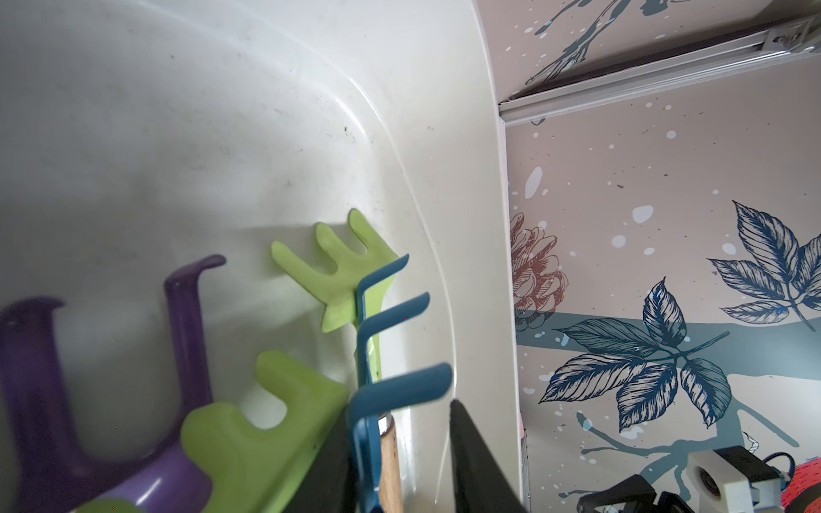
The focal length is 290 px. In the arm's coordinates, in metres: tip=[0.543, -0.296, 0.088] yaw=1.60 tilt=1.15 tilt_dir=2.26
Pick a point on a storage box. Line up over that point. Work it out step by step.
Storage box: at (222, 111)
Where the gripper would land: (333, 396)
Error right in the picture ≈ -0.034 m
Error up in the picture ≈ 0.100 m
Picture right, in the arm's axes = (cos(yaw), sin(yaw)) = (cos(1.60), sin(1.60)) = (-0.029, 1.000)
Picture up, in the arm's axes = (-sin(yaw), cos(yaw)) = (-1.000, -0.029)
Move = error right · picture right + error up · picture up = -0.034 · (-0.029, 1.000) + 0.100 · (-1.000, -0.029) = (-0.099, -0.037) m
Goal = tip + move = (0.543, -0.296) + (-0.099, -0.037) = (0.444, -0.333) m
Distance to move = √((-0.099)² + (-0.037)²) = 0.106 m
Lined up before the move (within 0.02 m)? 0.106 ≥ 0.02, so no
